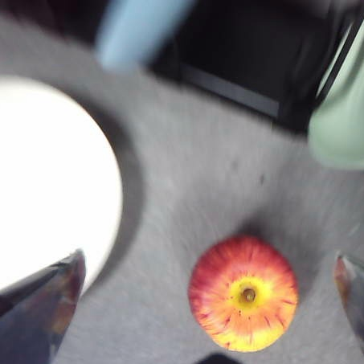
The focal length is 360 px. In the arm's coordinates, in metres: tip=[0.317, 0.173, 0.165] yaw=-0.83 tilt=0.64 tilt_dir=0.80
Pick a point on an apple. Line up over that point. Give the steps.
Apple: at (243, 293)
Spot straight below the gripper: (216, 273)
Offset right in the image ≈ 0.016 m
Offset up in the image ≈ -0.012 m
Image right, in the arm's axes = (cos(yaw), sin(yaw)) = (cos(-0.83), sin(-0.83)) = (0.675, -0.738)
Image up, in the arm's axes = (-sin(yaw), cos(yaw)) = (0.738, 0.675)
Move = offset right × image right + offset up × image up = 0.016 × (0.675, -0.738) + (-0.012) × (0.738, 0.675) = (0.002, -0.020) m
Target = tip + move = (0.317, 0.173) + (0.002, -0.020) = (0.319, 0.153) m
Distance to move = √(0.002² + (-0.020)²) = 0.02010 m
Lined up to begin with (within 0.02 m)? 0.02010 ≥ 0.02, so no
